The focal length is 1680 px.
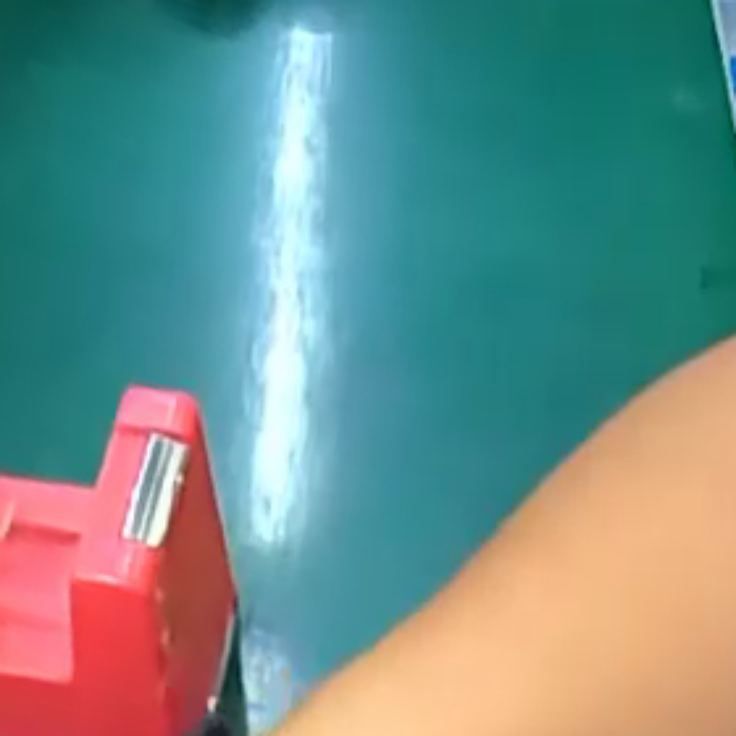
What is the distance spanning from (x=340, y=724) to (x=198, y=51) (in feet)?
1.08

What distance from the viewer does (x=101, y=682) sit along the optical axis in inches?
13.24

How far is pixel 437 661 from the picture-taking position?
29.5cm

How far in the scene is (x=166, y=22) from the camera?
0.56 m

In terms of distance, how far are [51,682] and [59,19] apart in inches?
11.88

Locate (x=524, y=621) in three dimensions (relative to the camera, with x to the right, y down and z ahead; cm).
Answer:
(2.8, 4.5, 29.9)

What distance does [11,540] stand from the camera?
0.36m

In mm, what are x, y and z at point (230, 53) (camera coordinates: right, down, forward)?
(-46, -105, 565)

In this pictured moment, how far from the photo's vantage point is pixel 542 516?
1.052ft

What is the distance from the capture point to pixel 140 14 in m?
0.56

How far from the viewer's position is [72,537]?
1.203ft

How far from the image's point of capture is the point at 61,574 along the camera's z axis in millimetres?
363

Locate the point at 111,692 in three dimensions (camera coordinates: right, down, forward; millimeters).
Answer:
(-52, 66, 339)

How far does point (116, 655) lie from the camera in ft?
1.08
